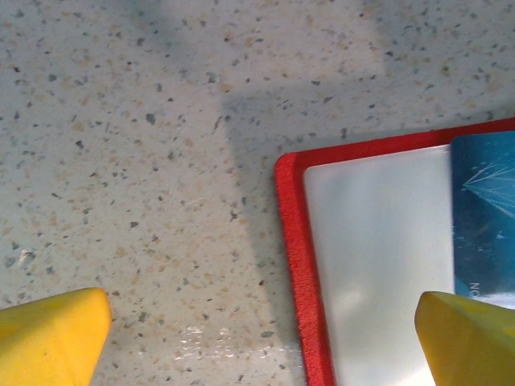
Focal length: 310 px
Prompt: Is my end effector aligned on the blue VIP card inside 1 inch? Return JSON.
Response: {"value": false}

Prompt: Tool tip moves 0.8 inches along its heading. Still short of the blue VIP card afterwards? Return JSON.
Response: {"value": true}

